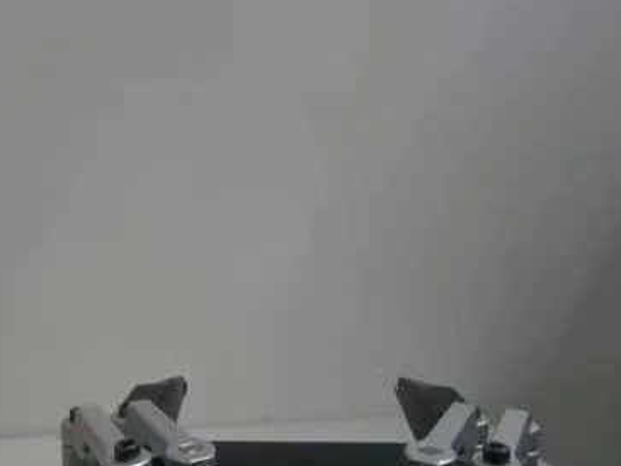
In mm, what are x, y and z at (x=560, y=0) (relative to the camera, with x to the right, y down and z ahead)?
(302, -281, 713)

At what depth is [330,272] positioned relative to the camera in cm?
67.6

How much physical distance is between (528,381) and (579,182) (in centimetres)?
25.5

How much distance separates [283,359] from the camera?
66.8 centimetres

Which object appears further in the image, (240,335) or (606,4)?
(606,4)

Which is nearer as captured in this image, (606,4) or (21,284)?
(21,284)

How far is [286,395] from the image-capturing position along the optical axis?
0.668 m

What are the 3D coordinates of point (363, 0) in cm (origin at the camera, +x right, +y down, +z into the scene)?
(6.1, -27.5, 68.0)

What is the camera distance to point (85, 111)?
0.640 m

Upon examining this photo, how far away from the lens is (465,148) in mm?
698

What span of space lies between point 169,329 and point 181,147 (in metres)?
0.216

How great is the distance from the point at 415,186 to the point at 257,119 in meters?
0.207

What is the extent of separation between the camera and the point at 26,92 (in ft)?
2.074

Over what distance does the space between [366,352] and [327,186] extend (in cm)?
20.8

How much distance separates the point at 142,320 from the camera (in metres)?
0.646

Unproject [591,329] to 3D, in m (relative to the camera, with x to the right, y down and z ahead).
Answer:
(0.351, 0.122, 0.723)

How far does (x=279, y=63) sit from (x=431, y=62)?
0.599 feet

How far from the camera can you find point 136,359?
2.116ft

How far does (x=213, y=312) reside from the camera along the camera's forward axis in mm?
657

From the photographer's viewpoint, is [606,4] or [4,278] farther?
[606,4]

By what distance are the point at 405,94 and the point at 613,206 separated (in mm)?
297
